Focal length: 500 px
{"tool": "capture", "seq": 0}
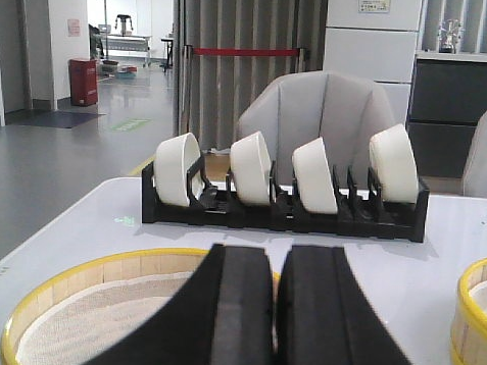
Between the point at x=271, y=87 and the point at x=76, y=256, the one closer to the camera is the point at x=76, y=256.
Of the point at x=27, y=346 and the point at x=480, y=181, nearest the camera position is the point at x=27, y=346.
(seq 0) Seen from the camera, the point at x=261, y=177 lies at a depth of 28.0 in.
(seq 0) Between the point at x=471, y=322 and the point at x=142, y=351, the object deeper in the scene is the point at x=471, y=322.
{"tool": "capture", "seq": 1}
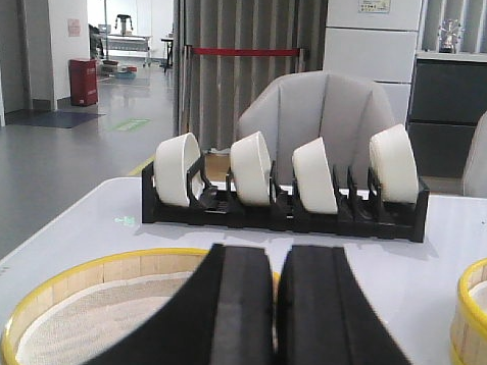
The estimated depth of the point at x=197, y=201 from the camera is 28.9 in.
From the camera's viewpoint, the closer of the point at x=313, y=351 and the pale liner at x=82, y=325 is the point at x=313, y=351.
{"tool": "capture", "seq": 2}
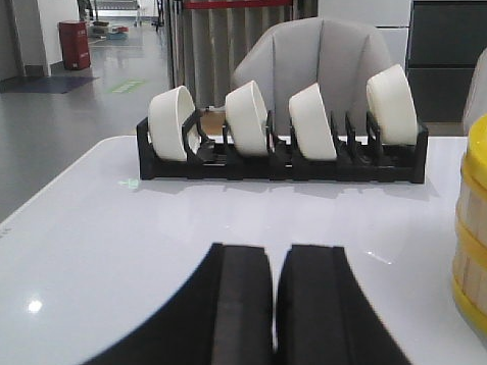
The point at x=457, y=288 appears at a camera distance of 17.0 in.
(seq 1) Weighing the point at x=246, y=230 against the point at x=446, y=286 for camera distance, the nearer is the point at x=446, y=286.
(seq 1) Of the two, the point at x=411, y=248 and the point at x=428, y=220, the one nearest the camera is the point at x=411, y=248.
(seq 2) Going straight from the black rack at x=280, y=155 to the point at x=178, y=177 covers 6.0 in.
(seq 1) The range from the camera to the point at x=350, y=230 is 27.6 in.
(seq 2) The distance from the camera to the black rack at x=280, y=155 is 28.6 in.
